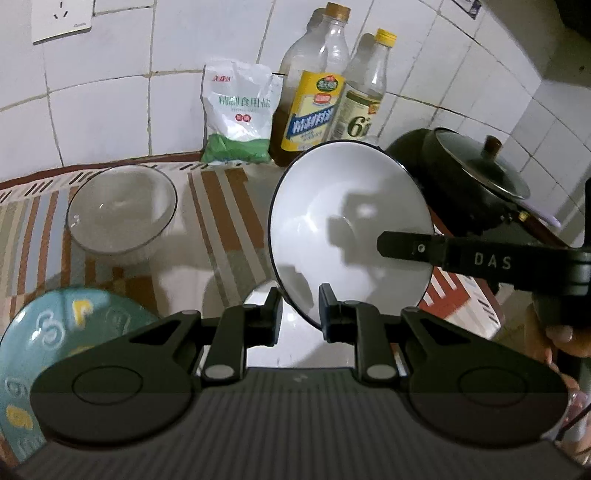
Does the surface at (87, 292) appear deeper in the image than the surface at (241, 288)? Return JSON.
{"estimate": false}
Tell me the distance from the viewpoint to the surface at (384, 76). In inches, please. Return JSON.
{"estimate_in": 14.7}
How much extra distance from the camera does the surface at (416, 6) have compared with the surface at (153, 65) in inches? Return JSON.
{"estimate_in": 2.2}
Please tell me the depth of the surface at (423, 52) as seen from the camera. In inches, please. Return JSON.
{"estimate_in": 16.4}
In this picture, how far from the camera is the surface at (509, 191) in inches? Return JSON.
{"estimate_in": 15.6}
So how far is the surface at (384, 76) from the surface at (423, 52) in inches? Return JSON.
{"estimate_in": 6.1}
